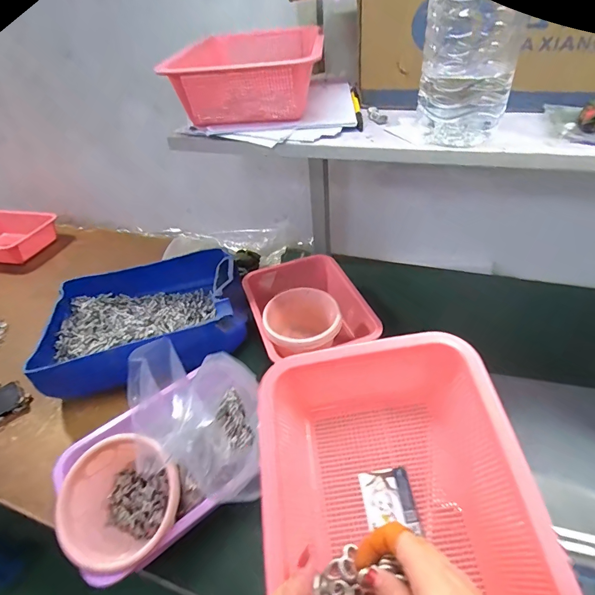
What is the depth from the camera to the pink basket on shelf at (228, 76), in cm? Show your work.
Edge pixels: (154, 71), (322, 53)
Physical size across the view ≈ 26.7 cm
Size in pixels = √((322 − 154)² + (71 − 53)²) = 169 px
Focal length ≈ 380 px
Depth = focal length × physical size ÷ size in pixels = 380 × 26.7 ÷ 169 = 60.0 cm
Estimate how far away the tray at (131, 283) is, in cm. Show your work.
Edge pixels: (27, 359), (247, 309)
Physical size across the view ≈ 48.0 cm
Size in pixels = √((247 − 27)² + (359 − 309)²) = 226 px
Depth = focal length × physical size ÷ size in pixels = 380 × 48.0 ÷ 226 = 80.7 cm
